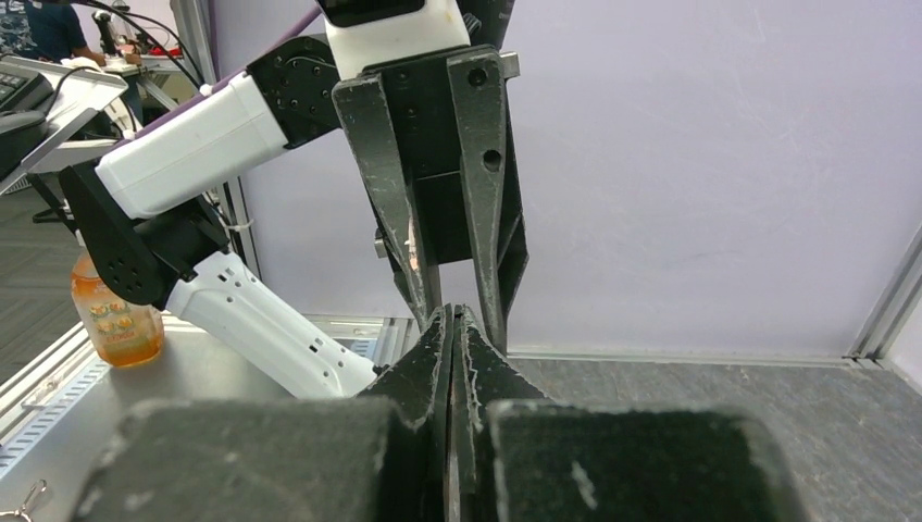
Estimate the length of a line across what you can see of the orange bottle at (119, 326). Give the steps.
Physical span ≈ 14.5 cm
Edge pixels: (71, 285), (154, 356)
Apparent span = √((154 − 71)² + (356 − 285)²) = 109 px
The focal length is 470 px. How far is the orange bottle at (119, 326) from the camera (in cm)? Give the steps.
Depth = focal length × physical span ÷ apparent span = 470 × 14.5 ÷ 109 = 62.5 cm
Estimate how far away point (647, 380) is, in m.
0.68
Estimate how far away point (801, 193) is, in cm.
65.7
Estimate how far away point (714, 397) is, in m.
0.65
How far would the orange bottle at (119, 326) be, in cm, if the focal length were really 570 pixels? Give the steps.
Depth = focal length × physical span ÷ apparent span = 570 × 14.5 ÷ 109 = 75.8 cm
